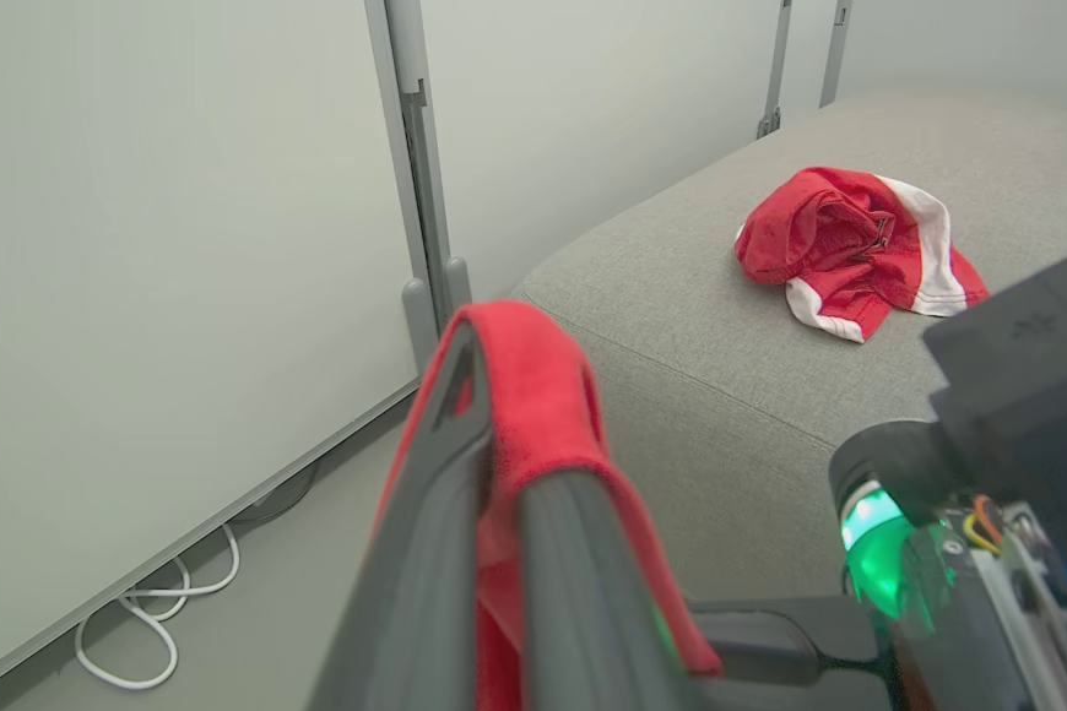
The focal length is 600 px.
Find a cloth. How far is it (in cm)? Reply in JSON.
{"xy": [846, 235], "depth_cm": 48.4}
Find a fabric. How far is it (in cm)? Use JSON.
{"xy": [1065, 183], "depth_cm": 65.1}
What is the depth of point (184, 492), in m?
0.69
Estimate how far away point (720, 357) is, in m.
0.47
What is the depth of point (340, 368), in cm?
80.0
